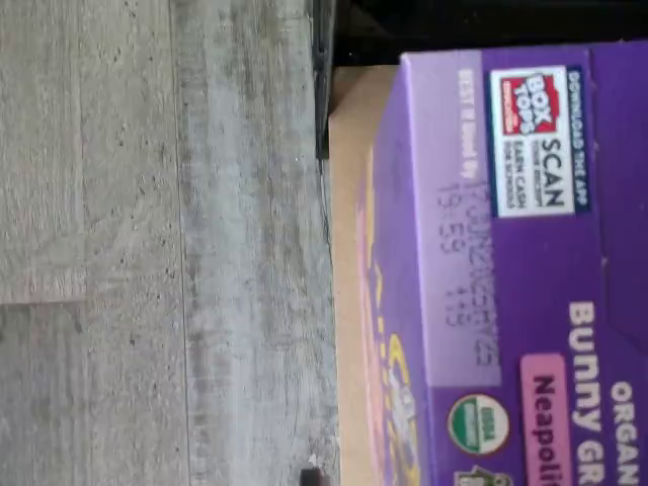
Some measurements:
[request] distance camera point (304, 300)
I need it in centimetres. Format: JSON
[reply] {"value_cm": 37.5}
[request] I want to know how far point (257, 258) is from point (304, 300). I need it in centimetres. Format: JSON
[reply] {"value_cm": 3.8}
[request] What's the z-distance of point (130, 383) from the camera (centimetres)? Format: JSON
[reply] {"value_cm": 36.6}
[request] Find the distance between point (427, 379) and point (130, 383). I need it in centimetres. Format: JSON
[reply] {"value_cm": 30.1}
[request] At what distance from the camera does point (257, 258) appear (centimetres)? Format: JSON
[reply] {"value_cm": 37.4}
